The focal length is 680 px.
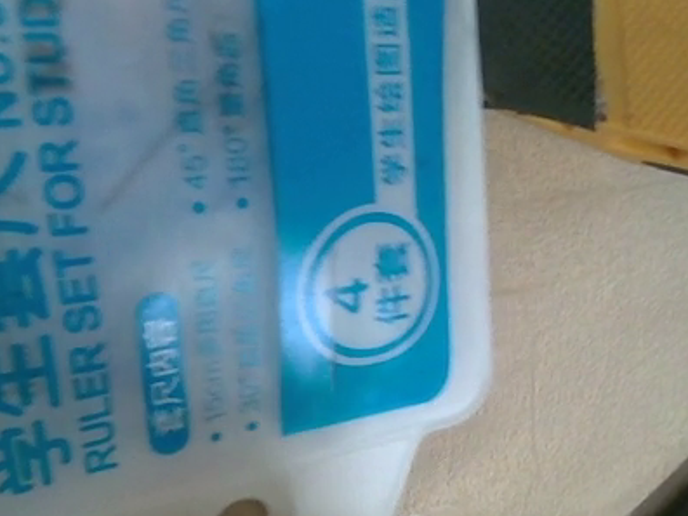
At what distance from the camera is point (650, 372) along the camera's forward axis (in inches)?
5.12

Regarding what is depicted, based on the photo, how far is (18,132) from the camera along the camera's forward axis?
64 mm

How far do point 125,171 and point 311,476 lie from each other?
0.152 ft

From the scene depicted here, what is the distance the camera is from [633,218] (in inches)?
4.88

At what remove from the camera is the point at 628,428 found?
0.418ft

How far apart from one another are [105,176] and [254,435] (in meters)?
0.035

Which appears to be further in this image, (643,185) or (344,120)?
(643,185)

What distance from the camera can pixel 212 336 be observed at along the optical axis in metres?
0.076

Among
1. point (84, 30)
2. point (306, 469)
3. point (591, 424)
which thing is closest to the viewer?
point (84, 30)

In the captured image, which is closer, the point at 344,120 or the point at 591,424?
the point at 344,120

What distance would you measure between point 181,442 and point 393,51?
0.052 metres

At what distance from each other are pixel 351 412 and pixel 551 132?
0.182 feet

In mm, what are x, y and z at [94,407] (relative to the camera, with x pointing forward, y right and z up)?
(70, -27, -16)

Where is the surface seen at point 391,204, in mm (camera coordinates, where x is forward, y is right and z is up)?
(85, 6, 6)

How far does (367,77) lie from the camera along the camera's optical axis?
8.1cm

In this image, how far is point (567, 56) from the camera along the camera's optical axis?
0.094 m

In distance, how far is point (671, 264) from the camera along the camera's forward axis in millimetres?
131

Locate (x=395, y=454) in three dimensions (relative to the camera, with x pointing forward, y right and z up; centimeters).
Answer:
(9.6, 0.7, -2.8)

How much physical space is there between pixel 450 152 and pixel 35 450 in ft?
0.200

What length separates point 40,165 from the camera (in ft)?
0.215

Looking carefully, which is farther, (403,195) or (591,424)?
(591,424)

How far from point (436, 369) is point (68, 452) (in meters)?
0.049

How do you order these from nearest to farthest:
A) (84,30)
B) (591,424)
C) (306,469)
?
(84,30), (306,469), (591,424)
